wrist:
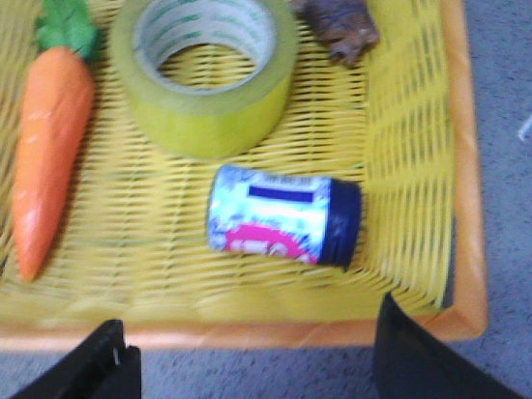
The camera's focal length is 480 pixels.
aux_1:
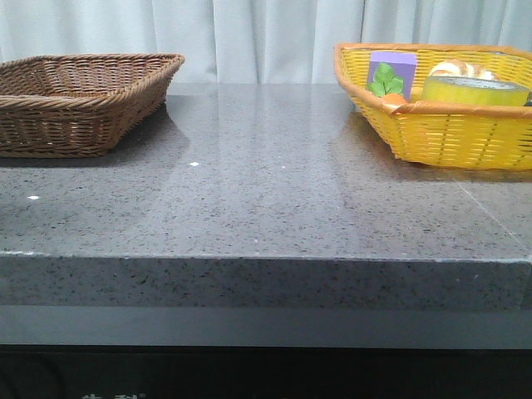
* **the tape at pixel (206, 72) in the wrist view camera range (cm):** 34.0
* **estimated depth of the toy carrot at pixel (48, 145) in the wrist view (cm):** 28.4
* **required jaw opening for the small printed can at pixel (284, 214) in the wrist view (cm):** 4.3
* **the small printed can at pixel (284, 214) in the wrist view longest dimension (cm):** 7.8
